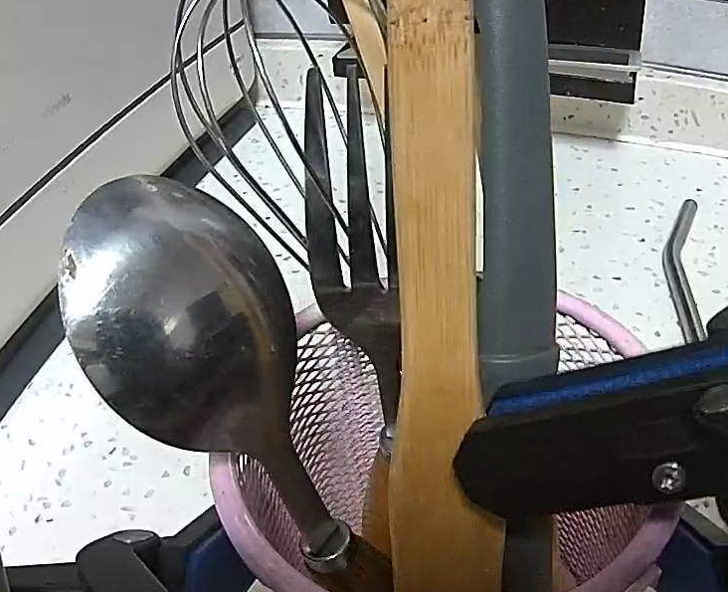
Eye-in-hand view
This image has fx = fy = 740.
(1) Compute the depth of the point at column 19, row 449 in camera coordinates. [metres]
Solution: 0.262 m
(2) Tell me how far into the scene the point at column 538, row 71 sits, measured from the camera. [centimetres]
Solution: 12.4 cm
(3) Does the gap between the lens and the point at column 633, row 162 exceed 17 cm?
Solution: yes
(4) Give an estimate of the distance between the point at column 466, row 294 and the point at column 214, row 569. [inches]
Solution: 2.5 in
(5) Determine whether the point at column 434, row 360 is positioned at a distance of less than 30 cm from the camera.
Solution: yes
